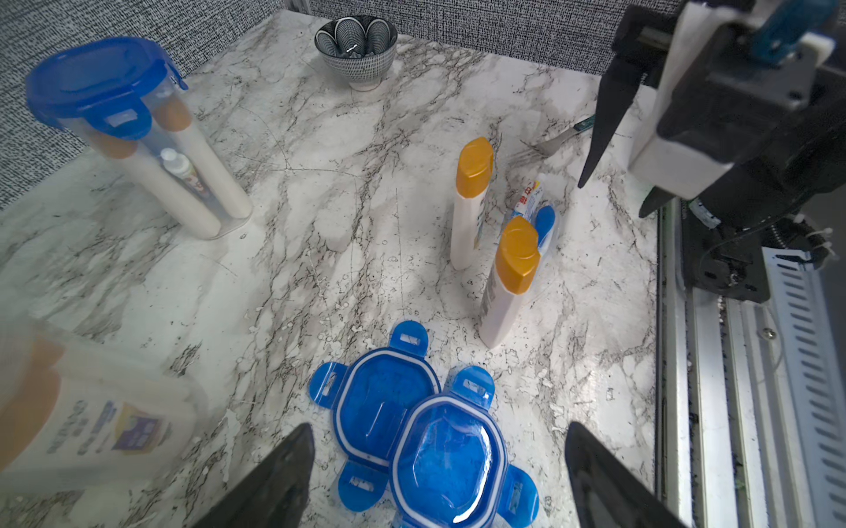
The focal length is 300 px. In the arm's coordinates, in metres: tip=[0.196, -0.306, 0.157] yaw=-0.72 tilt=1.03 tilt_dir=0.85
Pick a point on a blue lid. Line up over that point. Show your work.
Blue lid: pixel (92, 83)
Spot straight below the gripper: (431, 451)
Error right in the picture ≈ -0.223 m
Error up in the picture ≈ 0.192 m
Picture right, in the arm's axes = (cos(yaw), sin(yaw)) = (cos(-0.72), sin(-0.72)) = (0.752, -0.659)
Picture up, in the arm's axes = (-sin(yaw), cos(yaw)) = (0.659, 0.752)
Move = error right × picture right + error up × picture up = -0.223 × (0.752, -0.659) + 0.192 × (0.659, 0.752) = (-0.041, 0.291) m
New position = tip + move = (0.196, -0.306) + (-0.041, 0.291) = (0.155, -0.015) m
Distance to move = √((-0.041)² + 0.291²) = 0.294 m
Lined up before the move (within 0.02 m)? 0.294 ≥ 0.02, so no
